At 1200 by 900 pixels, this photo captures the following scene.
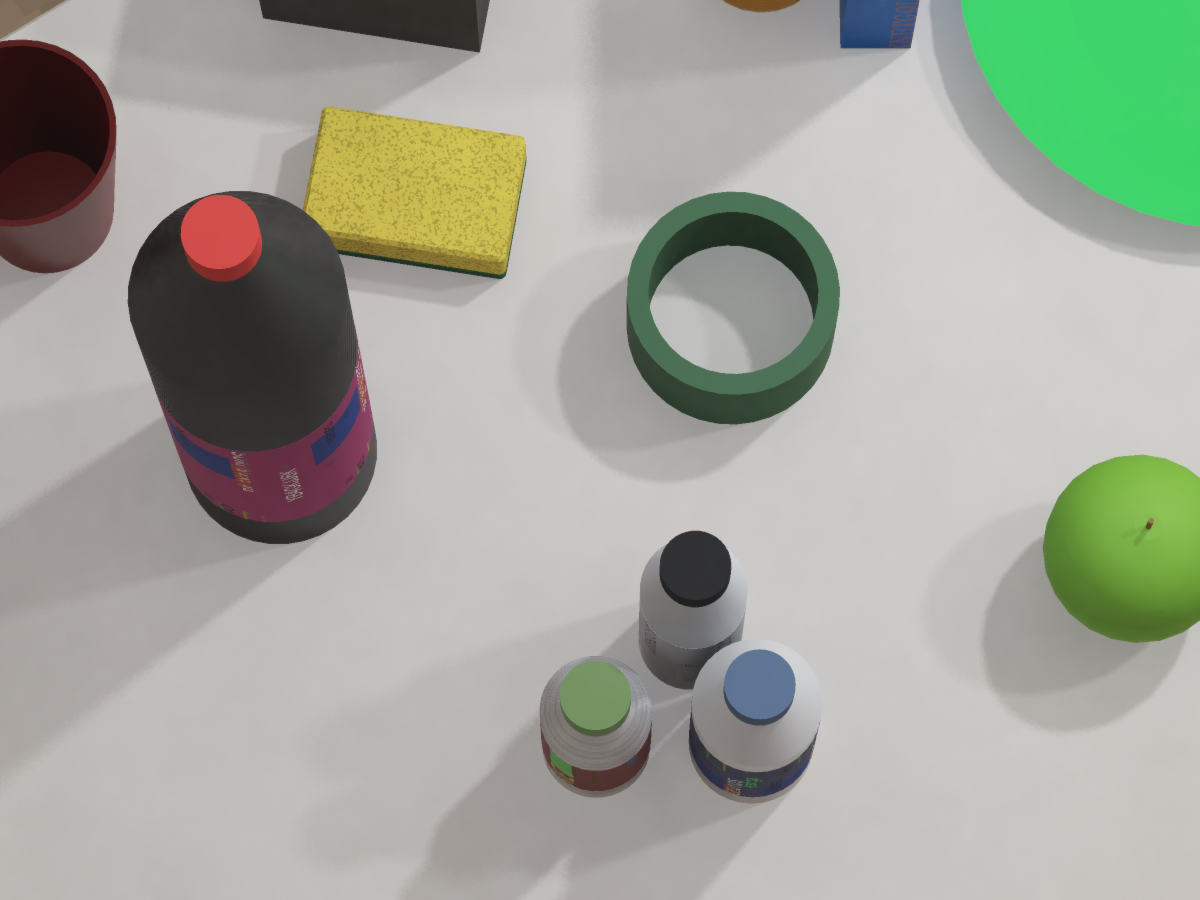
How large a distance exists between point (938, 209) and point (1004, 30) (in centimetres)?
8.9

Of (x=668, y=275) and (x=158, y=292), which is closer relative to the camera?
(x=158, y=292)

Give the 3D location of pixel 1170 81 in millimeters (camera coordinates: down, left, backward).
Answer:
(-171, -265, -1978)

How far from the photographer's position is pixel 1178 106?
6.479ft

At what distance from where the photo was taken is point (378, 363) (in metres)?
1.947

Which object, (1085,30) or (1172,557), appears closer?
(1172,557)

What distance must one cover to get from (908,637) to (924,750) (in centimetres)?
5.2

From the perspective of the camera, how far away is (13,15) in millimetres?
2988

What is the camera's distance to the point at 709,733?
1.811 meters

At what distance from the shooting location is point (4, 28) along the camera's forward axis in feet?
9.794

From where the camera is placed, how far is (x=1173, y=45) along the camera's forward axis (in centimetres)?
198.3

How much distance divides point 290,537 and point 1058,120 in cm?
40.1

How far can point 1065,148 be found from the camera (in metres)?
1.953

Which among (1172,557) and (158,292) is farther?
(1172,557)

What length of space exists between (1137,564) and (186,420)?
41.6cm

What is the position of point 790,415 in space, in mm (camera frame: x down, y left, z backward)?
(-16, -87, -1939)

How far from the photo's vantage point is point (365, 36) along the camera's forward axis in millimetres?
1990
